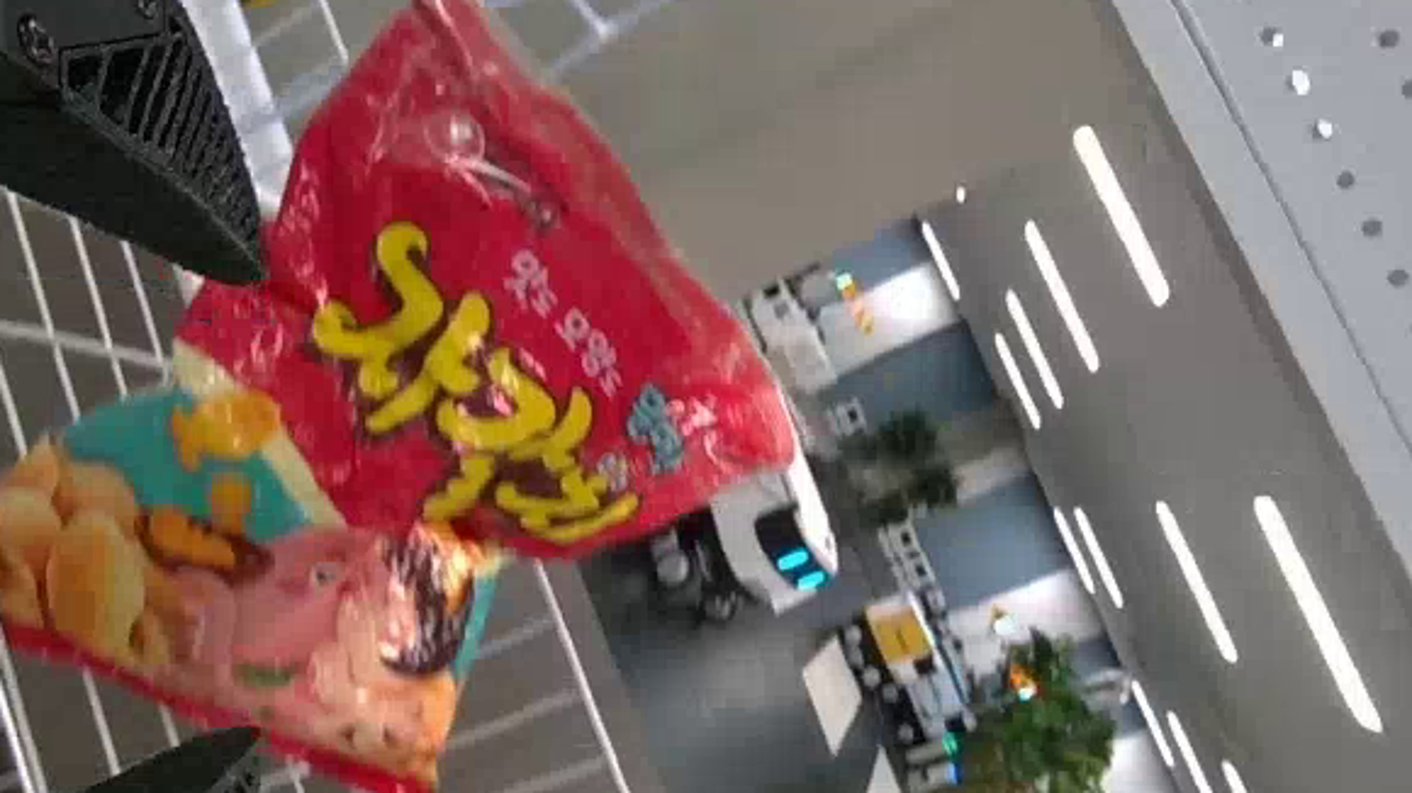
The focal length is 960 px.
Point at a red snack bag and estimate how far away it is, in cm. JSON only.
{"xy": [485, 349], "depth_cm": 24.3}
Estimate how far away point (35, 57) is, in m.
0.118
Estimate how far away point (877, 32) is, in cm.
129.6
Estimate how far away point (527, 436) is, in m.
0.249
